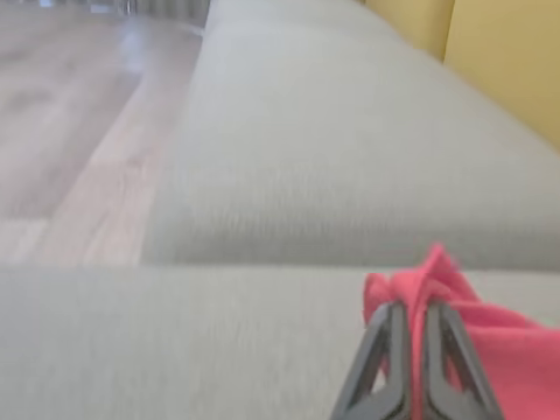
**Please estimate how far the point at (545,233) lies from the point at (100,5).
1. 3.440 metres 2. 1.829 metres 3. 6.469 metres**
1. 3.440 metres

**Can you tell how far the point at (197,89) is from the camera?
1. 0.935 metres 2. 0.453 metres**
1. 0.935 metres

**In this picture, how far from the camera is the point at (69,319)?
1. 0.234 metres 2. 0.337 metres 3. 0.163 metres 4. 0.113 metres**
2. 0.337 metres

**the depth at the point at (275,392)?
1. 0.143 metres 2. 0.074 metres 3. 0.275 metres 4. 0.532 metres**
3. 0.275 metres

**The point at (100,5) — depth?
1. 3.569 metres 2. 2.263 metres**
1. 3.569 metres

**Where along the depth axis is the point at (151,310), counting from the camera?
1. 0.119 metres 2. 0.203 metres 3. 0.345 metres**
3. 0.345 metres

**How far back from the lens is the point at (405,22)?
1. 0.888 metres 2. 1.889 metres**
2. 1.889 metres

